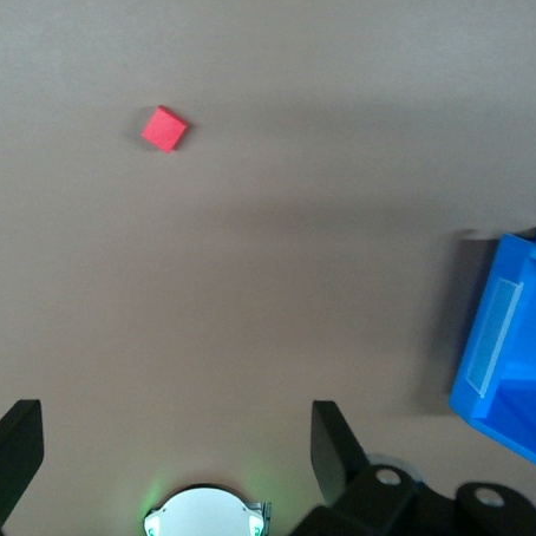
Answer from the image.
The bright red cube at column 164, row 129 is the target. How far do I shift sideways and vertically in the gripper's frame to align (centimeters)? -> 3.4cm to the left, 16.8cm up
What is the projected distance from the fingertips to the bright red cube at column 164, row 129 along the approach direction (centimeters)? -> about 33.0cm
